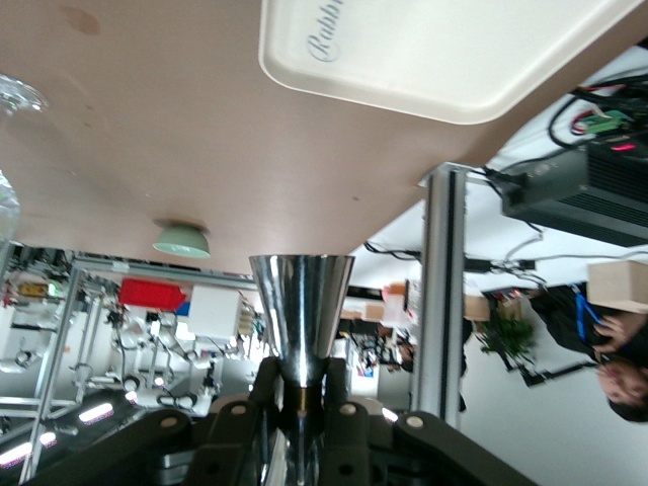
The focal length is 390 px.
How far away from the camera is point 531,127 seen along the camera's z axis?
15.92 inches

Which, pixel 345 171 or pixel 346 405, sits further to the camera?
pixel 345 171

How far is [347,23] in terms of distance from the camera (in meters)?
0.286

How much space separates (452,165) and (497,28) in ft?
0.688

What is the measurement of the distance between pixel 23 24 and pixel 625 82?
1.636 feet

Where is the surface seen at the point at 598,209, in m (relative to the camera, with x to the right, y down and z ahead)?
(0.315, -0.044, 0.451)

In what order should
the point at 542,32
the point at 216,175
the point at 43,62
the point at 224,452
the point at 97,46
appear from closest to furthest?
the point at 224,452 → the point at 542,32 → the point at 97,46 → the point at 43,62 → the point at 216,175

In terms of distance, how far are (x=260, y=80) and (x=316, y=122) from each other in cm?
8.3

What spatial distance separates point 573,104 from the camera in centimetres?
35.6

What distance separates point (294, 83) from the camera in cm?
35.0

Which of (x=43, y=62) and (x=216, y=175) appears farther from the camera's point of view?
(x=216, y=175)

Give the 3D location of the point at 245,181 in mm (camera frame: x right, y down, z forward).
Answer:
(-130, -105, 627)

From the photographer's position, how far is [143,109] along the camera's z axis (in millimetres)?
440

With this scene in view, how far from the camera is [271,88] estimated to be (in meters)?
0.378

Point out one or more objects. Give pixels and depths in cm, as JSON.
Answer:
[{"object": "metal jigger", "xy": [301, 311], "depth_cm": 13.4}]

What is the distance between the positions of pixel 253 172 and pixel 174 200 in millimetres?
260

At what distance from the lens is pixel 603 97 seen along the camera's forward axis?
0.335 m

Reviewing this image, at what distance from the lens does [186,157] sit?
55.7 centimetres
